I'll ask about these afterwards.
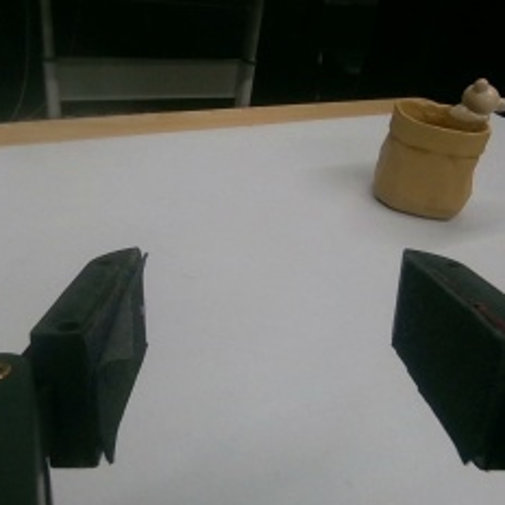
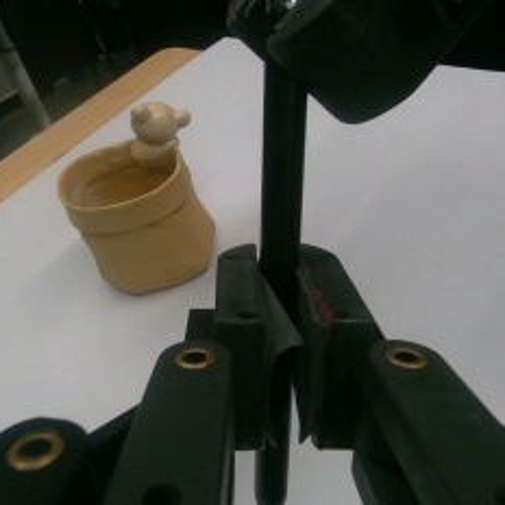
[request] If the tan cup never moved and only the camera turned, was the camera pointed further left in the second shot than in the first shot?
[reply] no
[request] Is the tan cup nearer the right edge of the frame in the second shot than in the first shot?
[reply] no
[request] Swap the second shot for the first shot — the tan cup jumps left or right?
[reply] right
